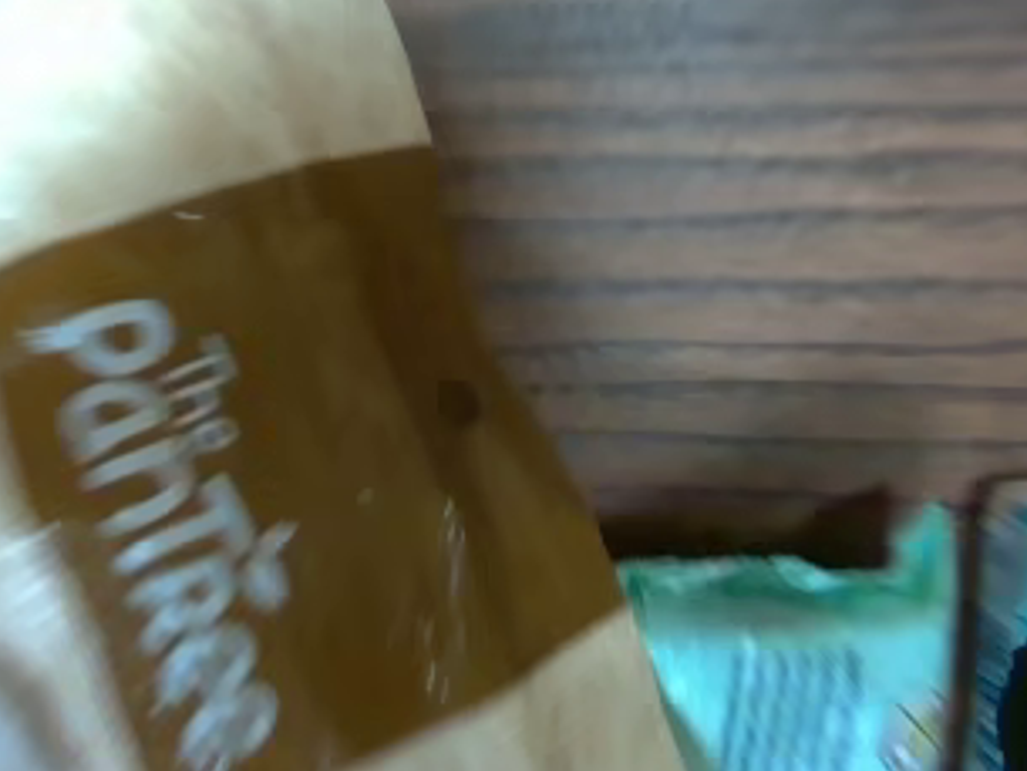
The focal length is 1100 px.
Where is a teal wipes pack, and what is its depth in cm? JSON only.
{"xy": [796, 644], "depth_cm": 14.5}
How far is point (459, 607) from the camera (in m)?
0.133
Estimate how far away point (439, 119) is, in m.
0.168
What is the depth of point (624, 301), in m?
0.172
